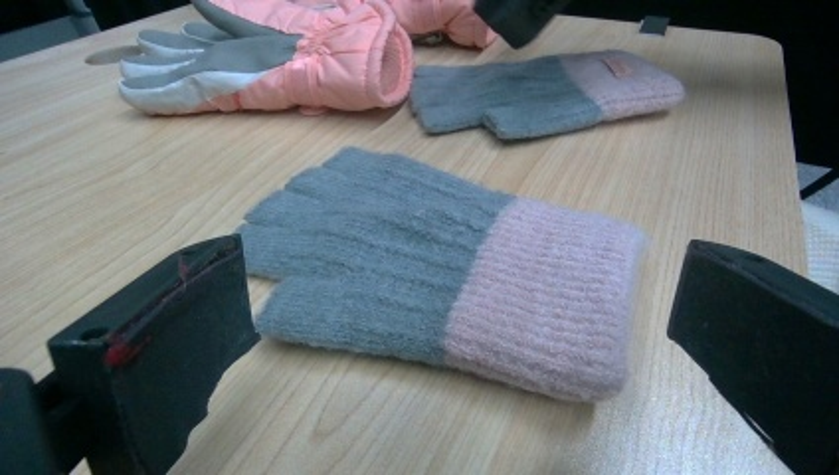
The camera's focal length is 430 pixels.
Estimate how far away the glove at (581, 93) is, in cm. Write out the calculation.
True span: about 15.9 cm
Endpoints: (412, 107), (681, 85)
Span in pixels = sqrt((681 - 412)^2 + (107 - 85)^2) = 270 px
Depth = focal length * true span / span in pixels = 430 * 15.9 / 270 = 25.3 cm
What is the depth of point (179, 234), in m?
0.20
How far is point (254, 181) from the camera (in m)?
0.22
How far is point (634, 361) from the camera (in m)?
0.14
